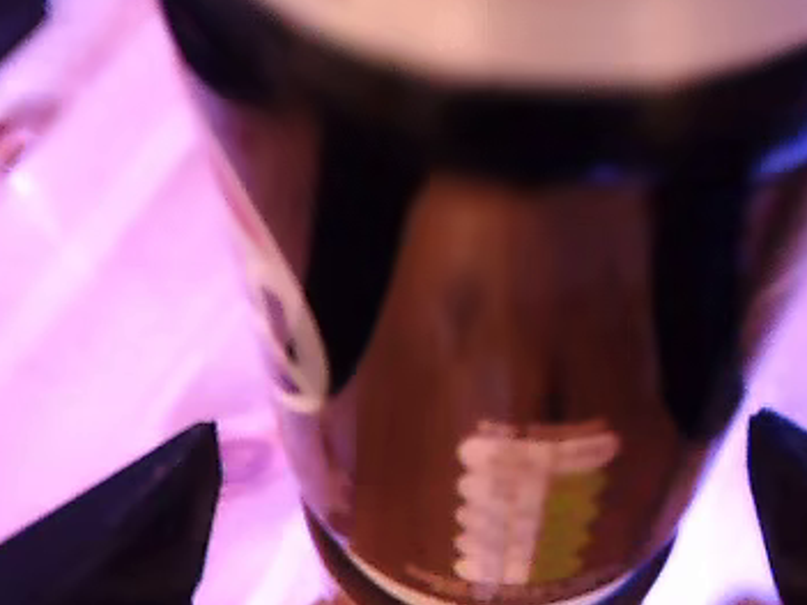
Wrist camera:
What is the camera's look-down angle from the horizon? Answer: 58 degrees
